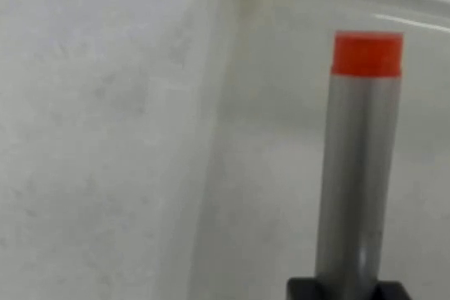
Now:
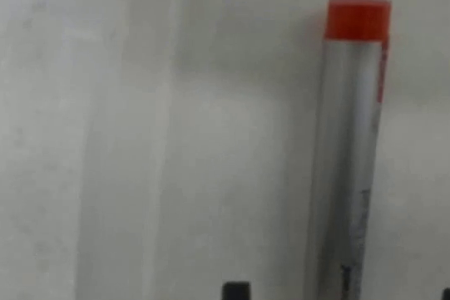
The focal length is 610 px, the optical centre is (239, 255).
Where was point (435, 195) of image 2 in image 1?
[443, 226]
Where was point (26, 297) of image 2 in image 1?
out of view
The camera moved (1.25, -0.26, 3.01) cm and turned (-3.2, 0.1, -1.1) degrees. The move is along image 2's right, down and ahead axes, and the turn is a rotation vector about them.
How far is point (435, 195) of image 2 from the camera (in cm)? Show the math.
Same point in image 1: (443, 226)
Lens distortion: small
With the camera's turn undone = (443, 226) rotated by (3.2, -0.1, 1.1) degrees = (443, 196)
Disparity in x = 443 − 435 = 8 px, too small to triangulate
Depth by eye ≈ 18.8 cm
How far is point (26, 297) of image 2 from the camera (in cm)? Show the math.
Same point in image 1: out of view, so can't triangulate
Depth by eye ≈ 19.4 cm
